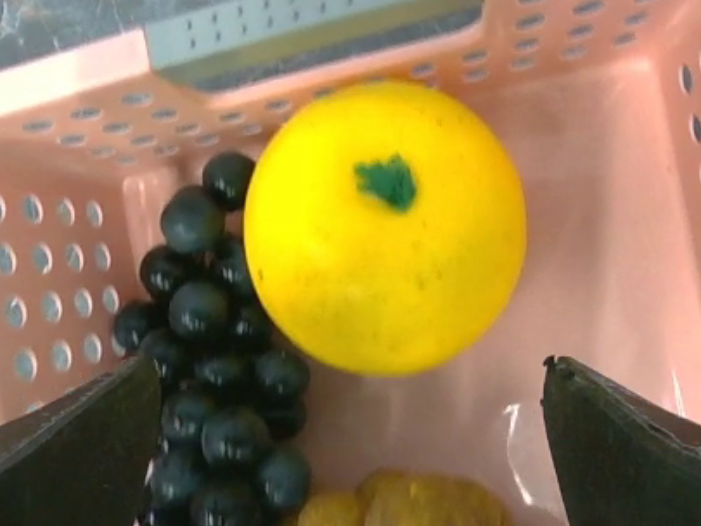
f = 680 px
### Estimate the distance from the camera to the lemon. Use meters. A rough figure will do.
~0.16 m

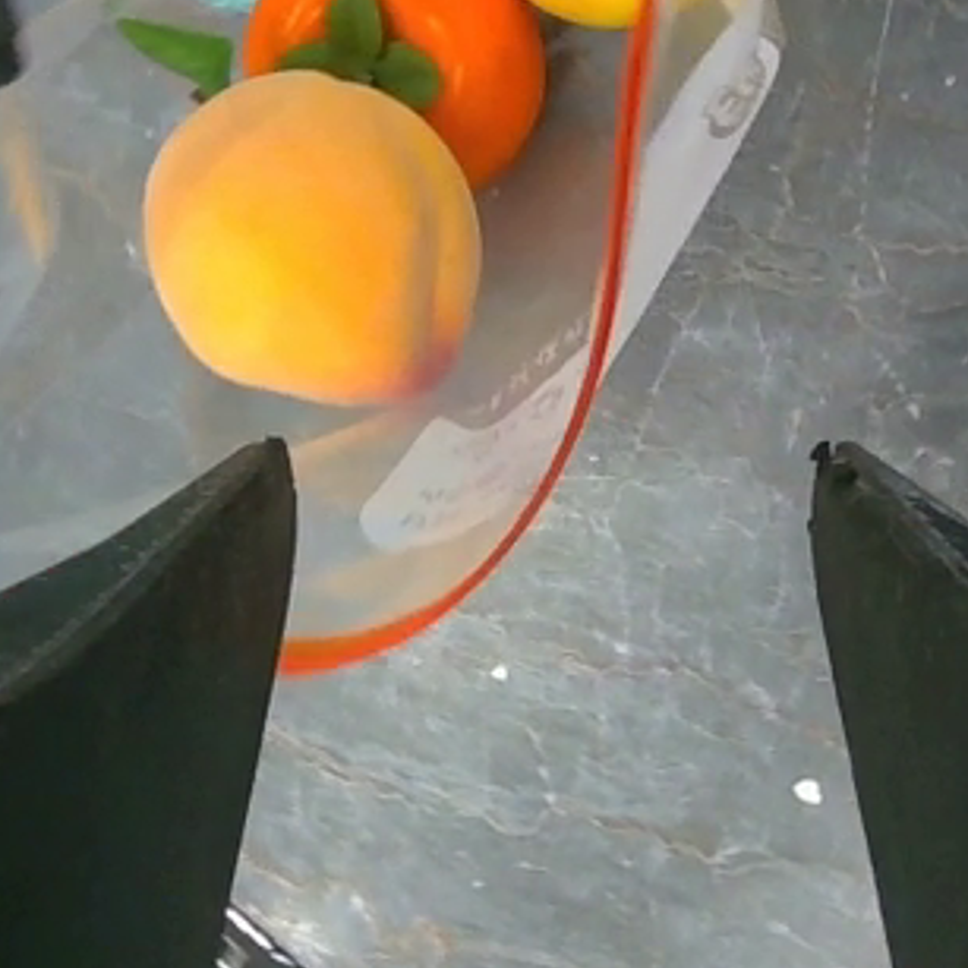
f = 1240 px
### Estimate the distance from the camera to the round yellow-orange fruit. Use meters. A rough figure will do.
~0.27 m

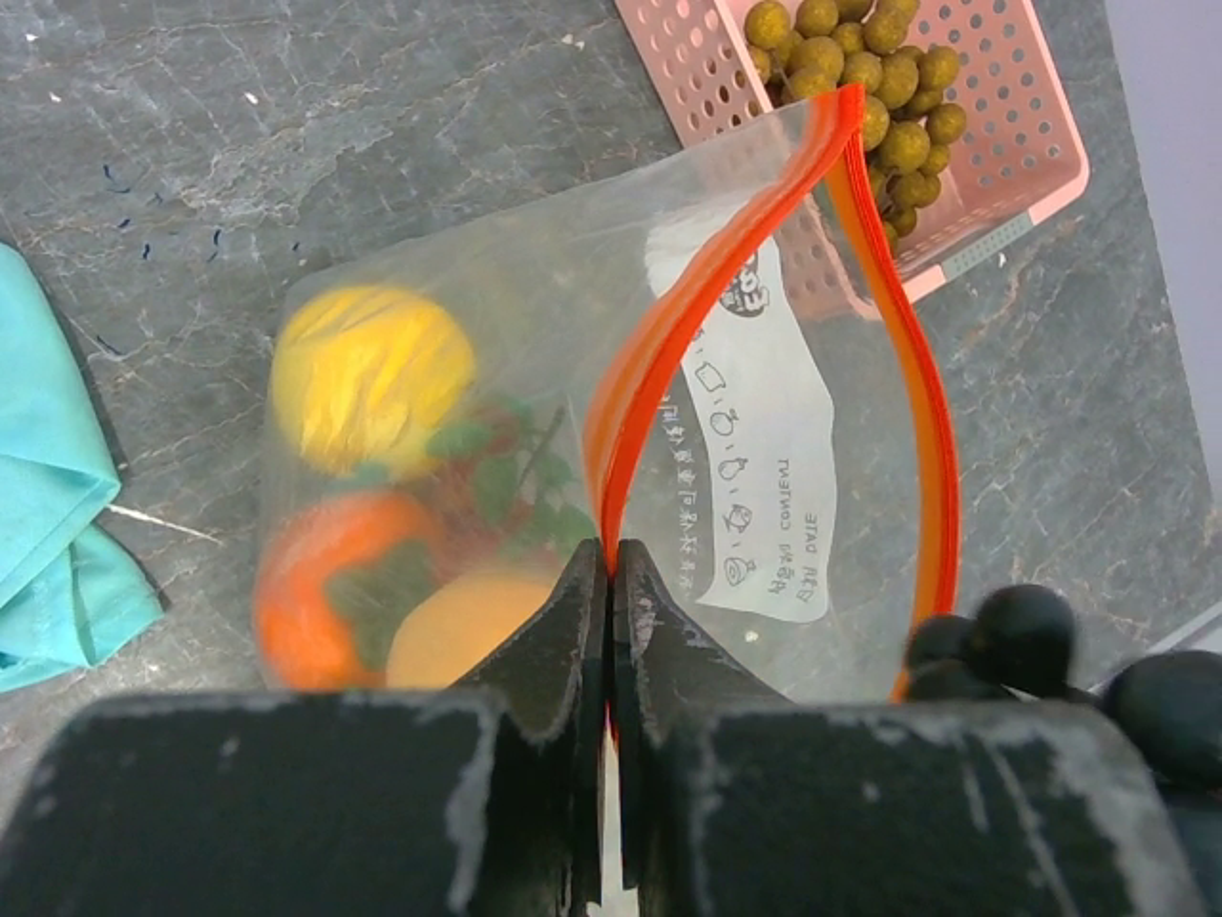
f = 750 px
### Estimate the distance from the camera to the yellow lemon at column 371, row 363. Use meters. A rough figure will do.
~0.27 m

